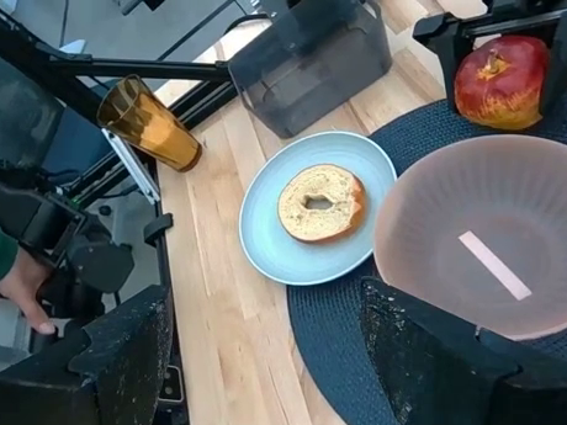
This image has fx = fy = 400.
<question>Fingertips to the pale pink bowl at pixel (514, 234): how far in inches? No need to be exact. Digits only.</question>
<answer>13</answer>
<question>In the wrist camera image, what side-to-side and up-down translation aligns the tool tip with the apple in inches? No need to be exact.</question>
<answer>right by 9; up by 2</answer>
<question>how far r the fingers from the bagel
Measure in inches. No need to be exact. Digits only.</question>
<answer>15</answer>
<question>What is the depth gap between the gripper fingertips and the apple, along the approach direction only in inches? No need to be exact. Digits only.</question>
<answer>10</answer>
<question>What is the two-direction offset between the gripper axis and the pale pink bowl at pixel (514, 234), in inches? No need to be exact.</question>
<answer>right by 9; down by 3</answer>
